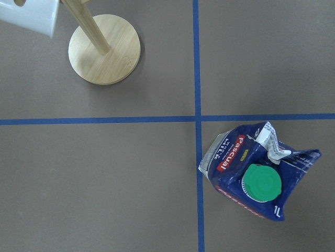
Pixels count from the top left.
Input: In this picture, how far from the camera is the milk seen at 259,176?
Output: roughly 21.6 cm
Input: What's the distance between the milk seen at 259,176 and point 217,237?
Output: roughly 22.8 cm
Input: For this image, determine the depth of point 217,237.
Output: roughly 39.8 cm
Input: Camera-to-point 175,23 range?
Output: roughly 44.3 cm
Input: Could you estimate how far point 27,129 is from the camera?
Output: roughly 43.1 cm
